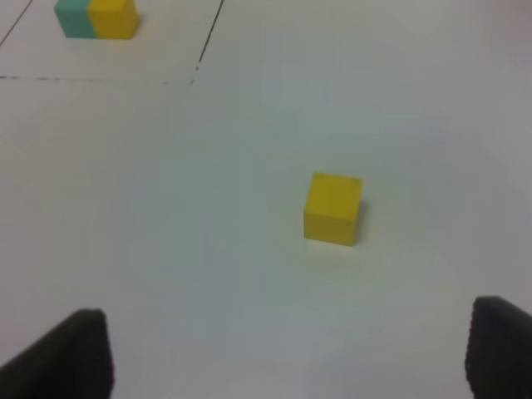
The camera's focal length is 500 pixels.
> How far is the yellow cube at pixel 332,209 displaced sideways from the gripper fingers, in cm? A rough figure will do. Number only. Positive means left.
-6
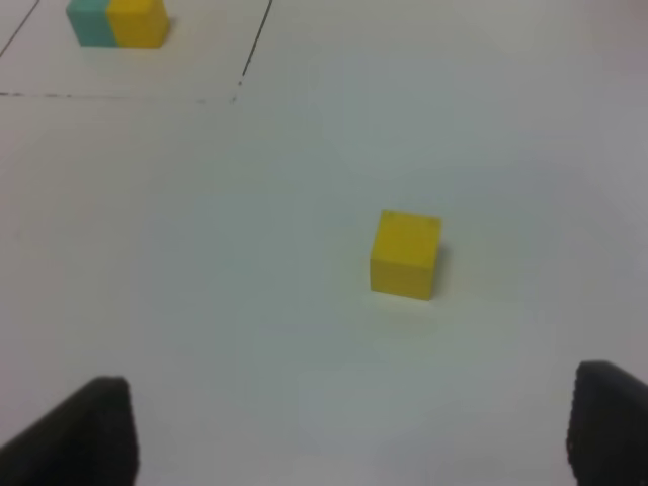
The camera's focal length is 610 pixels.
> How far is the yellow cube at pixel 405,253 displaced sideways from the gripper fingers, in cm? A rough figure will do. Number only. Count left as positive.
-6
